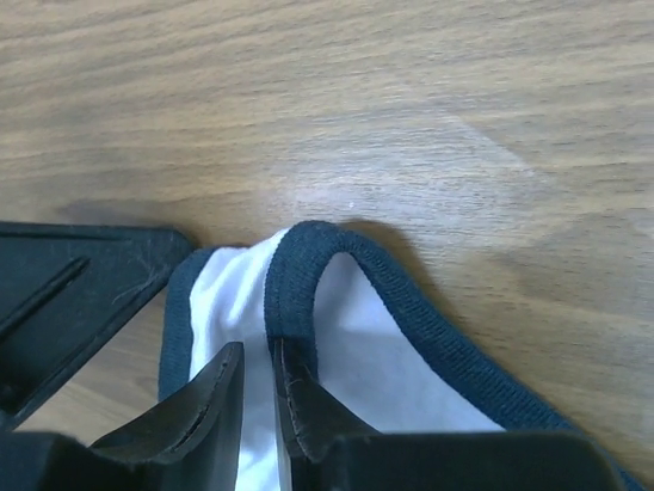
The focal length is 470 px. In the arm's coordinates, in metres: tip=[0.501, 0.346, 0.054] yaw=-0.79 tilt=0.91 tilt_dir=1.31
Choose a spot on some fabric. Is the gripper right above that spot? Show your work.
Fabric: at (318, 286)
Going straight down, the gripper lands at: (260, 350)
Gap right in the picture ≈ 0.019 m
Gap up in the picture ≈ 0.021 m
Picture right, in the arm's axes = (cos(yaw), sin(yaw)) = (cos(-0.79), sin(-0.79)) = (0.704, -0.710)
Picture up, in the arm's axes = (-sin(yaw), cos(yaw)) = (0.710, 0.704)
Move = gap right × picture right + gap up × picture up = 0.019 × (0.704, -0.710) + 0.021 × (0.710, 0.704) = (0.028, 0.001) m
New position = tip + move = (0.501, 0.346) + (0.028, 0.001) = (0.529, 0.347) m
Length of the move = √(0.028² + 0.001²) = 0.028 m
Lined up (within 0.02 m)? 0.028 ≥ 0.02, so no
